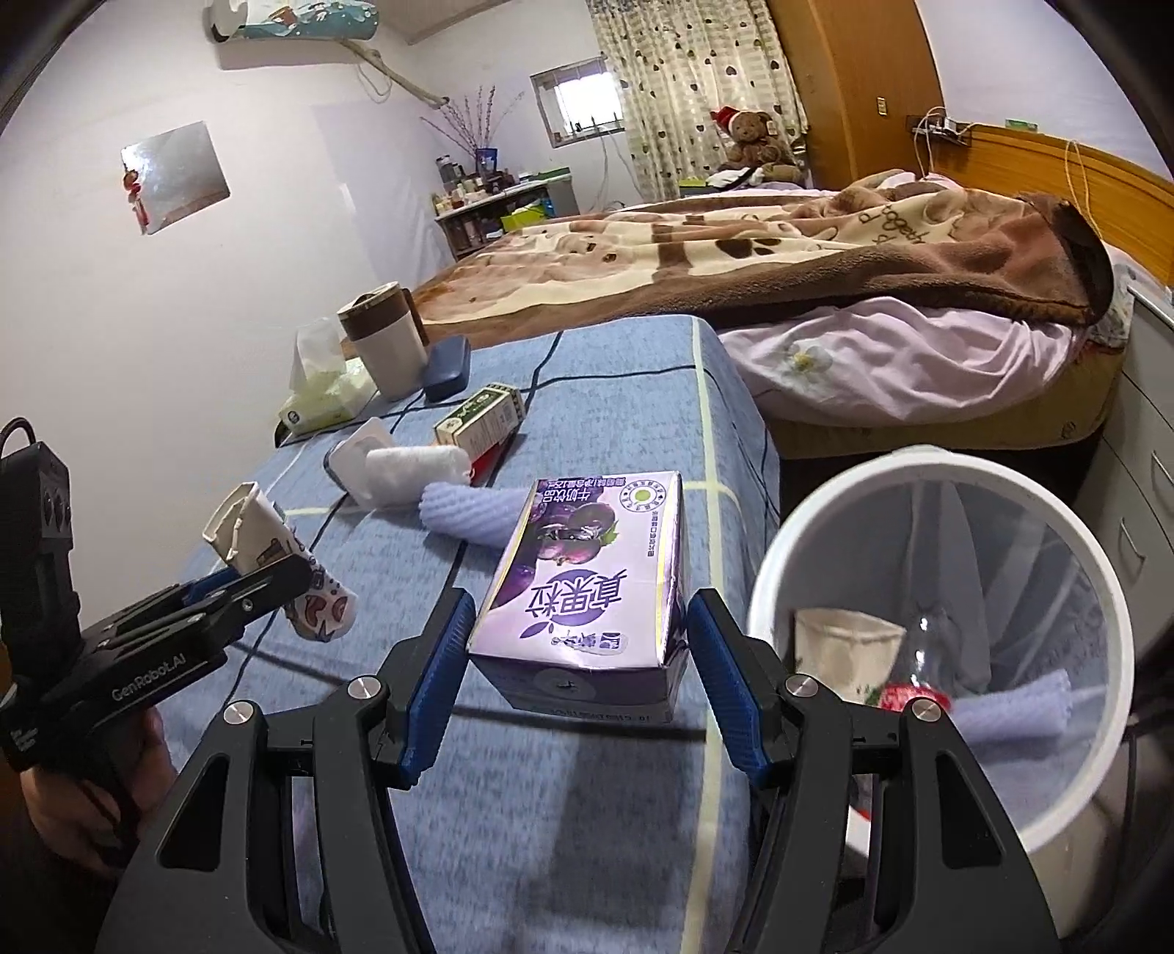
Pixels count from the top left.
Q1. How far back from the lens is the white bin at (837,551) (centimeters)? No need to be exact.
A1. around 24 centimeters

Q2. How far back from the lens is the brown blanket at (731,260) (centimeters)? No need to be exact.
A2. around 79 centimeters

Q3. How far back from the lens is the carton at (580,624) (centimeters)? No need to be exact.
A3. around 10 centimeters

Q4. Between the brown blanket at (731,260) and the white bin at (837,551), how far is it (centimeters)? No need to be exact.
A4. around 76 centimeters

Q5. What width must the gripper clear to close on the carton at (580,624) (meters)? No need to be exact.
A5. around 0.05 meters

